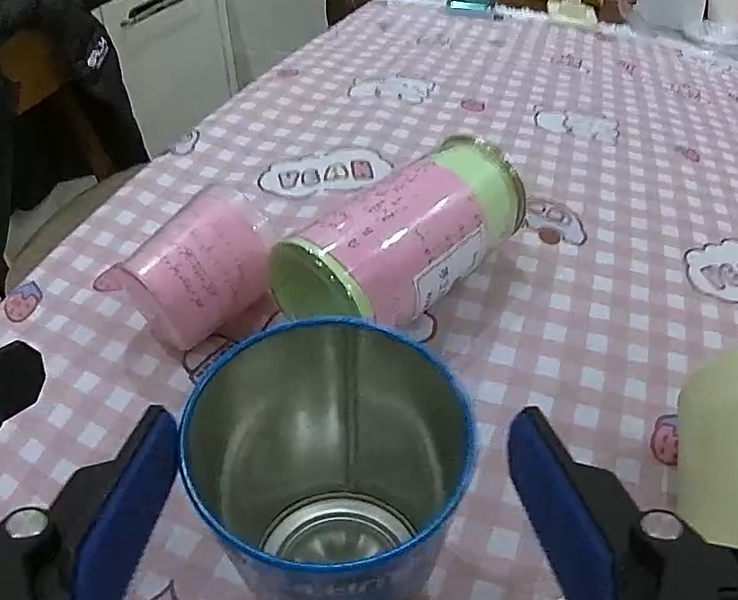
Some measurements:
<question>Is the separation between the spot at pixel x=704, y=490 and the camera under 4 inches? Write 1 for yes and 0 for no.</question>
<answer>0</answer>
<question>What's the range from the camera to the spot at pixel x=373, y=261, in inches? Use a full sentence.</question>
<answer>By my estimate, the spot at pixel x=373, y=261 is 9.3 inches from the camera.</answer>
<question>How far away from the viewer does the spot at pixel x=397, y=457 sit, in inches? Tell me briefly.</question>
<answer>The depth of the spot at pixel x=397, y=457 is 6.3 inches.</answer>
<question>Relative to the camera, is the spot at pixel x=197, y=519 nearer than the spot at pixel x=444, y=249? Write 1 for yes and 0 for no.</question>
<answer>1</answer>
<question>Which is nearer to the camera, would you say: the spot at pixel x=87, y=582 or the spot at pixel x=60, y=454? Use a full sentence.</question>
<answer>Between the spot at pixel x=60, y=454 and the spot at pixel x=87, y=582, the nearer to the camera turns out to be the spot at pixel x=87, y=582.</answer>
